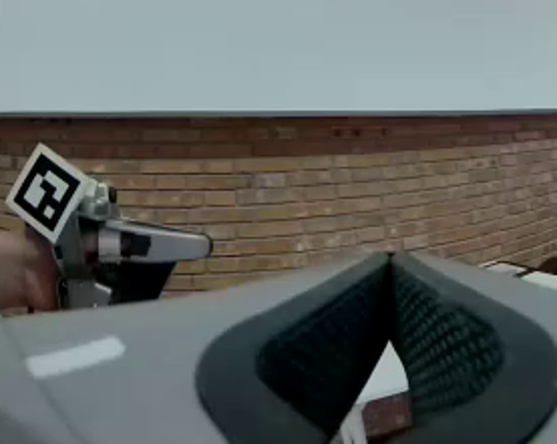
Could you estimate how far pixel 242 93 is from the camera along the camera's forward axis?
1.014 meters

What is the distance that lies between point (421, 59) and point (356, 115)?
0.370m

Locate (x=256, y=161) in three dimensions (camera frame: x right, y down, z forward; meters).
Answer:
(-0.087, -0.220, 1.173)

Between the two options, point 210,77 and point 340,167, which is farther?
point 340,167

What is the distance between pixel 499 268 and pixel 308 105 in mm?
996

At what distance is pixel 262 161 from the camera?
3.853ft

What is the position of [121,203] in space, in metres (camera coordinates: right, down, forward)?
(-0.588, -0.040, 1.196)

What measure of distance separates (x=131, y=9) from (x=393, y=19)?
3.425 feet

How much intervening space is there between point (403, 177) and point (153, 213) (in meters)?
0.965

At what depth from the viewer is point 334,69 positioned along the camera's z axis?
3.267 feet

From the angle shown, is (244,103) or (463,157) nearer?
(244,103)

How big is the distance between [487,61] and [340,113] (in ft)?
2.431

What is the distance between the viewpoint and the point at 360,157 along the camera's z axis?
3.811ft

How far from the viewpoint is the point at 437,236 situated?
1.179 meters

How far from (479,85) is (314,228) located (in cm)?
91.5

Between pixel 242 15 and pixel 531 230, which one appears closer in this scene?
pixel 242 15

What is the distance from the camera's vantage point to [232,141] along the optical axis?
1.171 metres

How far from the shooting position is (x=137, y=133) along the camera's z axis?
1.179 metres

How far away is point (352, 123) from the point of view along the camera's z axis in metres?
1.151

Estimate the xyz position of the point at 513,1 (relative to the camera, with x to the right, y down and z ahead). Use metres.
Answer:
(1.157, -1.079, 0.931)

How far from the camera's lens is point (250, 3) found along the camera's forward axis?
0.977 m
